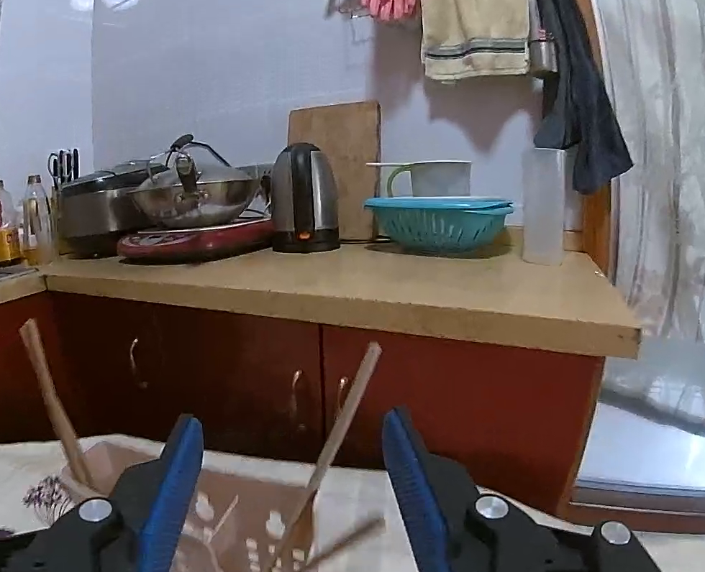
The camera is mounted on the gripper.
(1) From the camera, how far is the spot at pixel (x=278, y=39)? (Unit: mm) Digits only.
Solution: 1111
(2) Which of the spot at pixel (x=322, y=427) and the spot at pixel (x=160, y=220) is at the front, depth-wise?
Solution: spot at pixel (x=322, y=427)
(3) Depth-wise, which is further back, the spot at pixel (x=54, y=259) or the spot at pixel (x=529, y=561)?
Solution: spot at pixel (x=54, y=259)
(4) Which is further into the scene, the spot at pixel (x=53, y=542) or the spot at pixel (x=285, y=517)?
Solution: spot at pixel (x=285, y=517)
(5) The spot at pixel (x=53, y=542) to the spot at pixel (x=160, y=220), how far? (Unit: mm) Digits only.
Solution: 957
